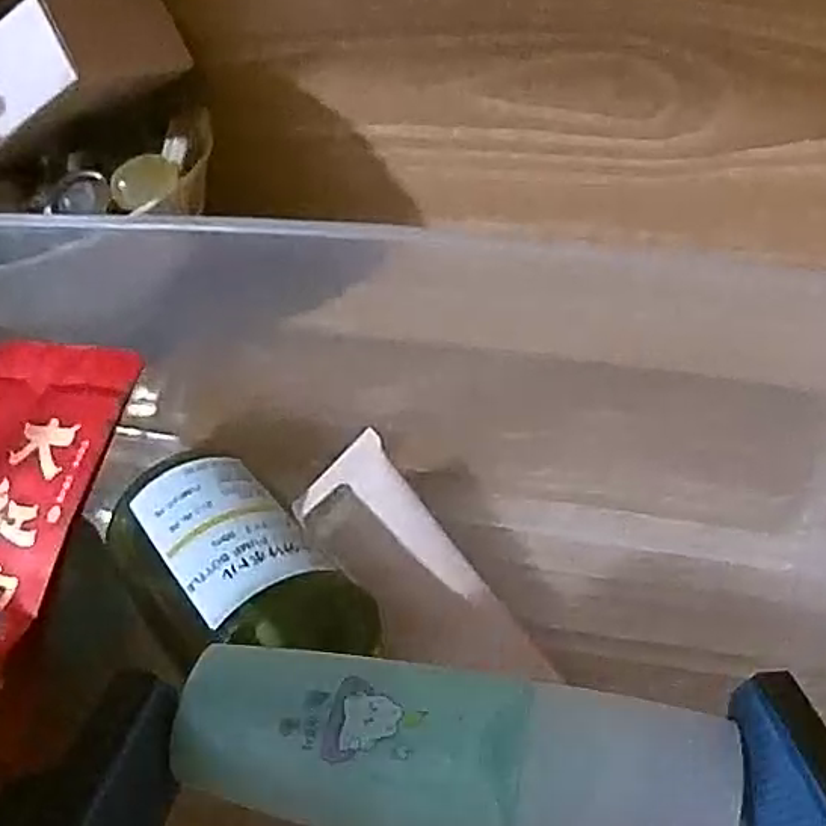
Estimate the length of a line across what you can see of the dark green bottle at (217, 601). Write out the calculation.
Real size ≈ 3.5 cm
Edge pixels: (171, 647), (298, 525)
Size in pixels = sqrt((298 - 171)^2 + (647 - 525)^2) = 176 px
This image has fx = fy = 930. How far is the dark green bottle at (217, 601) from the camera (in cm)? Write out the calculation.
Distance = focal length * real size / size in pixels = 930 * 3.5 / 176 = 18.5 cm
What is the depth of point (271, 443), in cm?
25.2
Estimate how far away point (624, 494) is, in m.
0.231
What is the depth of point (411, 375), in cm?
22.1
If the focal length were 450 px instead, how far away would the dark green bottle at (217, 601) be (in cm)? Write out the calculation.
Distance = focal length * real size / size in pixels = 450 * 3.5 / 176 = 8.9 cm
